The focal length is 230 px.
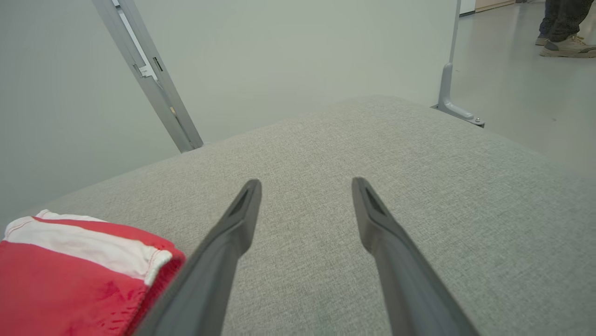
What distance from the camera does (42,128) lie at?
55.2 cm

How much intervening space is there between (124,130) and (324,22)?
64.3 cm

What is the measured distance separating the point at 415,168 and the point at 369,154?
5.4cm

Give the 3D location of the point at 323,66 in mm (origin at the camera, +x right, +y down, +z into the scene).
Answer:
(82, -320, 725)

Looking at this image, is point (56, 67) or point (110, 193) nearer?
point (110, 193)

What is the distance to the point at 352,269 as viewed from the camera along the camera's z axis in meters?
0.175

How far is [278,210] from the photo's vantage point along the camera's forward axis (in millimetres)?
232

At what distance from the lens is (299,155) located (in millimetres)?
310

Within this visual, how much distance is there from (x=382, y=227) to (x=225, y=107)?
68.6 centimetres

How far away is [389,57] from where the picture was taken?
0.792m

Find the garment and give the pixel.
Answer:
[60, 280]

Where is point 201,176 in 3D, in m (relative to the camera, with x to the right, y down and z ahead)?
(-0.130, 0.012, 0.312)

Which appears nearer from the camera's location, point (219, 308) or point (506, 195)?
point (219, 308)

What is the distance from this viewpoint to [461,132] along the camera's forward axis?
0.294m

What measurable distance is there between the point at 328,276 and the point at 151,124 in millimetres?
668

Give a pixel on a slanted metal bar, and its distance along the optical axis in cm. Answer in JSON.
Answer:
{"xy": [154, 79], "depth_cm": 59.2}

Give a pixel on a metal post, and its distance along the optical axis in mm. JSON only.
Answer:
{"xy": [446, 88], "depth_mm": 939}

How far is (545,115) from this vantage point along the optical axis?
40.41 inches

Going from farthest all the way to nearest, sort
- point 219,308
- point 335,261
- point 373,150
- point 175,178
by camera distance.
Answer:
point 175,178, point 373,150, point 335,261, point 219,308

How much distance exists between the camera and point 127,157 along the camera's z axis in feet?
2.161
